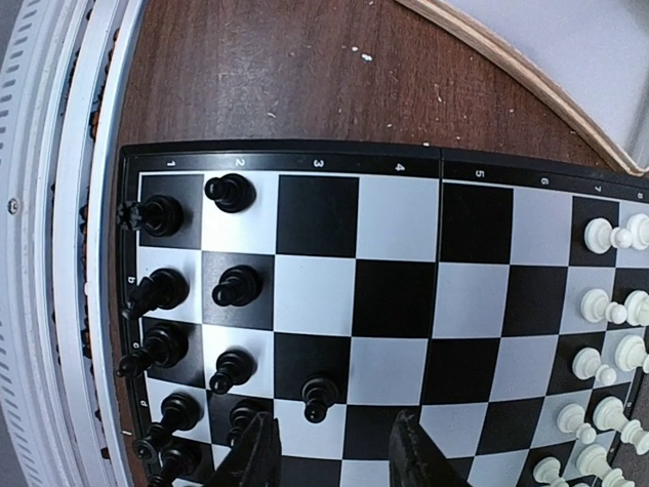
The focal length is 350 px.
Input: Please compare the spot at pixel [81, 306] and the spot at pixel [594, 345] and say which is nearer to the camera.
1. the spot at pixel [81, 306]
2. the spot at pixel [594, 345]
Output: 2.
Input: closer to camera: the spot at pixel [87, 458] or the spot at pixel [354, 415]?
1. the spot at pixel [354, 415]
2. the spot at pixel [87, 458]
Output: 1.
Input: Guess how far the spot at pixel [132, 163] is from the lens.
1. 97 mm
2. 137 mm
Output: 2.
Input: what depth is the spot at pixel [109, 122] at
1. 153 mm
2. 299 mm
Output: 1.
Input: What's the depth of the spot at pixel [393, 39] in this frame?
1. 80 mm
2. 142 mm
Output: 2.
